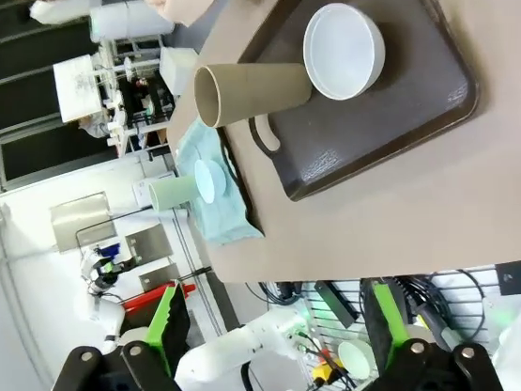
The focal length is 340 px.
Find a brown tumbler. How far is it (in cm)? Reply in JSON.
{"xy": [253, 90], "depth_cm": 42.2}
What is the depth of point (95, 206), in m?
3.591
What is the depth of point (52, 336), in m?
3.213
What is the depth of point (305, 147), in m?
0.590
